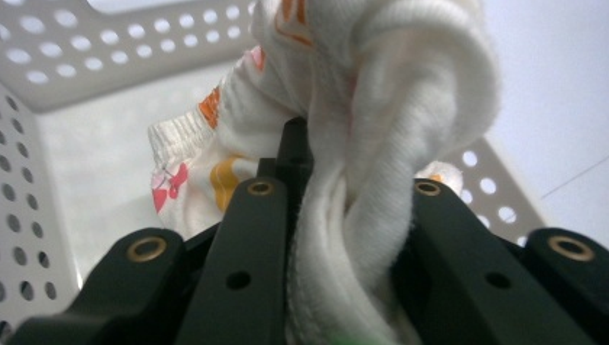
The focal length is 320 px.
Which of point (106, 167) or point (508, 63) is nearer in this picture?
point (106, 167)

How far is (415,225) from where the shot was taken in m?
0.07

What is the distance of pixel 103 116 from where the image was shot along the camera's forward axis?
0.20 metres

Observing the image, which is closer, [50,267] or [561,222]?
[50,267]

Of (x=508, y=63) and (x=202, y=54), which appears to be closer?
(x=202, y=54)

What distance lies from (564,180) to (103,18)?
0.34 meters

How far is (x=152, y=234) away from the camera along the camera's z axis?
2.55 inches

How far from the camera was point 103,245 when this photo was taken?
6.69 inches

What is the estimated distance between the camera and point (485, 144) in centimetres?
14.0

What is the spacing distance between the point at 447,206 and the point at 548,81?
301mm

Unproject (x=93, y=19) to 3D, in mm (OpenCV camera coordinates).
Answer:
(-112, -81, 166)

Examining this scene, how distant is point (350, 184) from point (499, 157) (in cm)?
9.7

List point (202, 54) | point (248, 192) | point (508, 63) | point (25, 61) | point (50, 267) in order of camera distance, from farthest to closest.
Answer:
point (508, 63)
point (202, 54)
point (25, 61)
point (50, 267)
point (248, 192)

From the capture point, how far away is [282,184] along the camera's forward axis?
81 mm

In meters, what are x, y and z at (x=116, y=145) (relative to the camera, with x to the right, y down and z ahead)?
(-0.115, -0.016, 0.192)

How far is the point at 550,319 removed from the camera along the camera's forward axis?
4.7 cm

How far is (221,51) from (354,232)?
195mm

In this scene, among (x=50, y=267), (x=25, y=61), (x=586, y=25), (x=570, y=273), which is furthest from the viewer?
(x=586, y=25)

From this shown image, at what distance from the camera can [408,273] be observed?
0.07m

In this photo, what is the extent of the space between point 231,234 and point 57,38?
6.91 inches

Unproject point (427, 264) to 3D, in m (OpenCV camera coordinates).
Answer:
(0.025, 0.019, 0.064)

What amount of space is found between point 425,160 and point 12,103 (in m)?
0.21

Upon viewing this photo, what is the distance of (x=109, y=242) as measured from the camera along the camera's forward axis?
17.1cm
